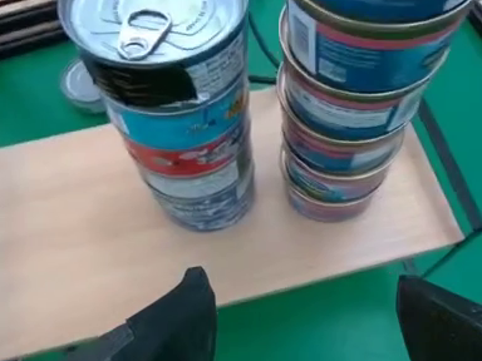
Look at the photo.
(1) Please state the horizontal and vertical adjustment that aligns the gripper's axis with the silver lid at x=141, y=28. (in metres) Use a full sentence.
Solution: The alignment correction needed for the silver lid at x=141, y=28 in the gripper's own frame is 0.070 metres left and 0.072 metres up.
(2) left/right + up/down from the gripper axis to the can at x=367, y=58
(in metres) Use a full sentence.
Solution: The alignment correction needed for the can at x=367, y=58 in gripper coordinates is 0.028 metres right and 0.059 metres up.
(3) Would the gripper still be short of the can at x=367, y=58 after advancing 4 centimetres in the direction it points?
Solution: yes
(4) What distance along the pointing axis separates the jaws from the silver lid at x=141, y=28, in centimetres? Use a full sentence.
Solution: The gripper's remaining advance to be level with the silver lid at x=141, y=28 is 10.2 centimetres.
